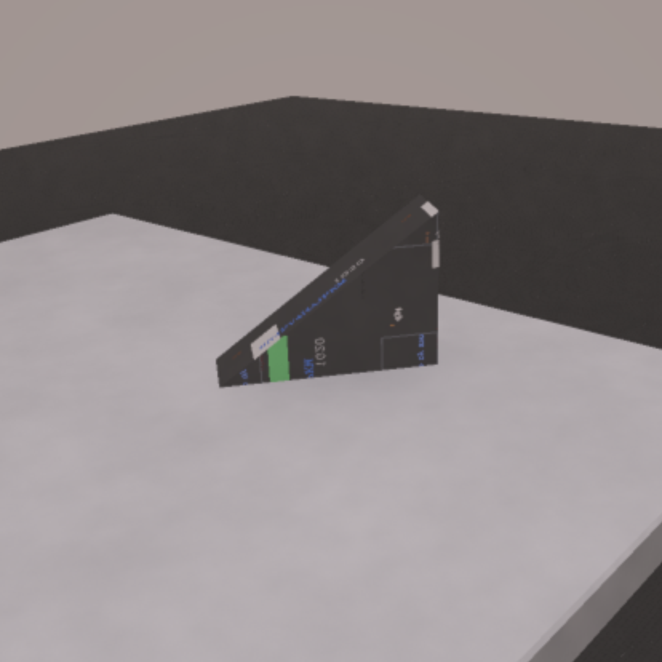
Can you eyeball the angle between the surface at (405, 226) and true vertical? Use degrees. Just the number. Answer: 54
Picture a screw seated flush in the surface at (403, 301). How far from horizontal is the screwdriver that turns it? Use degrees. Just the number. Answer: 0
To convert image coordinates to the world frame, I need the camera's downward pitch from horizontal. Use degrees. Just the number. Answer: 22
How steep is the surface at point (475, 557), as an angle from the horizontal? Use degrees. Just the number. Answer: 0
